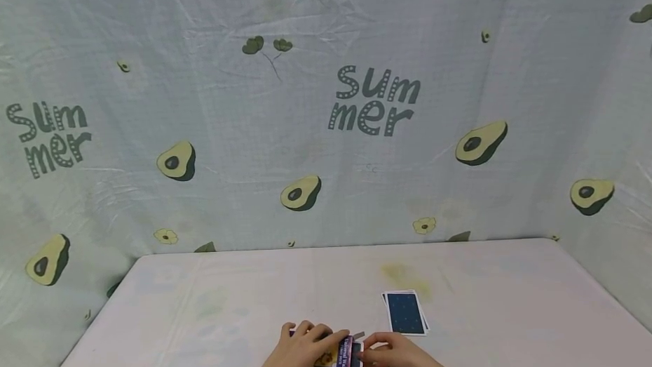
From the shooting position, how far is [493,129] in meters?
0.669

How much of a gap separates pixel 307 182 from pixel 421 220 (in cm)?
28.1

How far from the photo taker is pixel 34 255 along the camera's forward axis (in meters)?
0.503

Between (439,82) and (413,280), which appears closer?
(439,82)

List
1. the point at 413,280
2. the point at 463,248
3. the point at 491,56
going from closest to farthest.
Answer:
the point at 491,56, the point at 413,280, the point at 463,248

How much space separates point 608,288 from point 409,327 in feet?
1.266

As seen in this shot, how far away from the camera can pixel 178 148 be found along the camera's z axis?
0.660 meters

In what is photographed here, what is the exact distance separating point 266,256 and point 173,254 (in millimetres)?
235

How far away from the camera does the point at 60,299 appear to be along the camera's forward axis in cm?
53.8

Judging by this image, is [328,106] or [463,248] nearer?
[328,106]

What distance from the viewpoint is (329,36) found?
0.574m

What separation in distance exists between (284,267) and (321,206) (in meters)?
0.176

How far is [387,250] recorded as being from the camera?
2.558 feet

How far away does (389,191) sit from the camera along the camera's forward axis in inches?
28.57

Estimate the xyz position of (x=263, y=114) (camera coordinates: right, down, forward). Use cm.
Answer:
(-11.7, -14.3, 63.6)

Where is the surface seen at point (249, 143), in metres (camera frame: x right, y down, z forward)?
(-0.152, -0.087, 0.663)

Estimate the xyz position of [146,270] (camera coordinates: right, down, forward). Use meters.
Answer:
(-0.421, 0.226, 0.742)

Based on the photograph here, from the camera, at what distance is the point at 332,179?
709mm

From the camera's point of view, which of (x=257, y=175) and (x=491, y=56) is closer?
(x=491, y=56)

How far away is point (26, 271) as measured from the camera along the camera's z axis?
1.618 feet

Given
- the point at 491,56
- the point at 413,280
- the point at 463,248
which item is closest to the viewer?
the point at 491,56

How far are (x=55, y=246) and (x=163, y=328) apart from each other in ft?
0.814

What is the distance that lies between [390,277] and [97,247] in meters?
0.625
